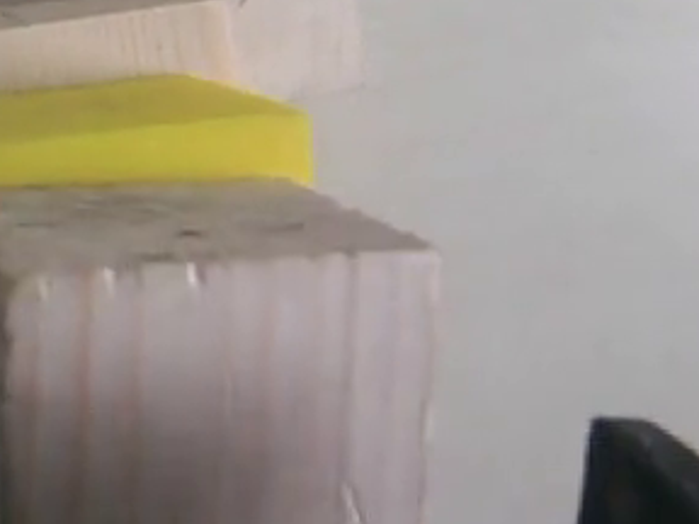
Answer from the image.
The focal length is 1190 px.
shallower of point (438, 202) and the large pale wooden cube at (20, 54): large pale wooden cube at (20, 54)
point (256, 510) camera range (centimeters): 13
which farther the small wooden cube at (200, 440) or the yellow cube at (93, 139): yellow cube
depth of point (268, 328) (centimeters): 13
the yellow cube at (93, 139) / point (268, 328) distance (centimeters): 5
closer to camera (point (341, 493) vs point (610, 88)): point (341, 493)
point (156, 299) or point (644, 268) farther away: point (644, 268)
